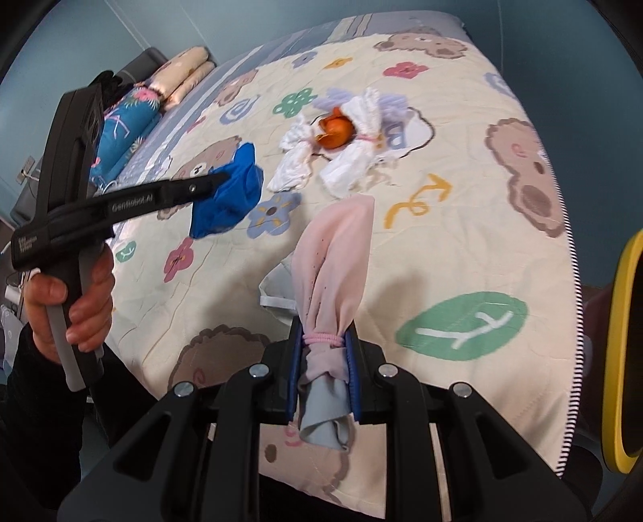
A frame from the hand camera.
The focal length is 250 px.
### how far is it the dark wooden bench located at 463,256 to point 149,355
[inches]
I can't tell, because I don't see any dark wooden bench.

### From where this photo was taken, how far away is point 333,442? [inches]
It's roughly 2.8 inches from the lens.

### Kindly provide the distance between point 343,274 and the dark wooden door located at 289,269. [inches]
The camera can't see the dark wooden door from here.

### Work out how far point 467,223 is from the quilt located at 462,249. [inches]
About 1.1 inches.

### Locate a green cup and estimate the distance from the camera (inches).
I can't spot any green cup.

